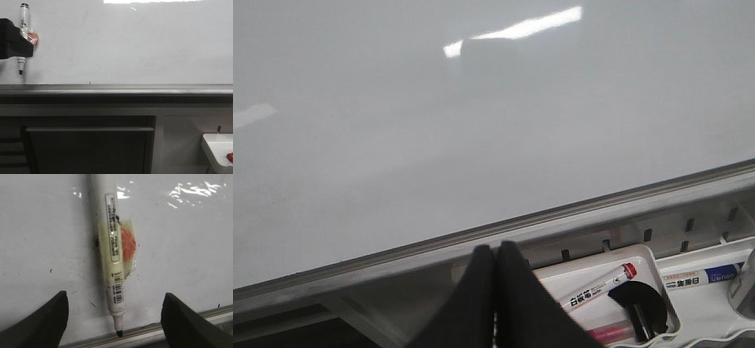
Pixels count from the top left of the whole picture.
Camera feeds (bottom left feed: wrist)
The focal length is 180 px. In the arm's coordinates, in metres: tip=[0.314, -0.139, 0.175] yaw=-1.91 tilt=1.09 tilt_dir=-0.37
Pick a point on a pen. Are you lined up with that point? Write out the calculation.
Pen: at (112, 246)
Going straight down, the gripper lands at: (111, 321)
Error right in the image ≈ -0.005 m
Error up in the image ≈ 0.032 m
Image right, in the arm's axes = (cos(yaw), sin(yaw)) = (cos(-1.91), sin(-1.91)) = (-0.333, -0.943)
Image up, in the arm's axes = (-sin(yaw), cos(yaw)) = (0.943, -0.333)
Move = error right · image right + error up · image up = -0.005 · (-0.333, -0.943) + 0.032 · (0.943, -0.333) = (0.032, -0.006) m
New position = tip + move = (0.314, -0.139) + (0.032, -0.006) = (0.346, -0.145) m
Distance to move = √(0.032² + (-0.006)²) = 0.033 m
Lined up (within 0.02 m)? 0.033 ≥ 0.02, so no
